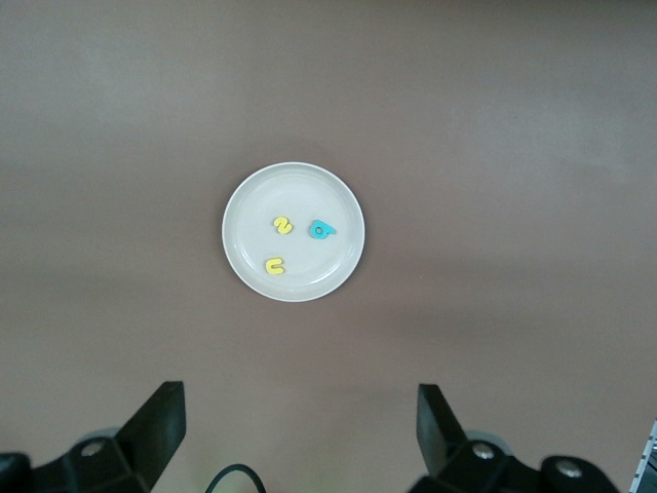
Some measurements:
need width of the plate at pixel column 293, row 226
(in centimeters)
20.1

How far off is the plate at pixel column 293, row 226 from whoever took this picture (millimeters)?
573

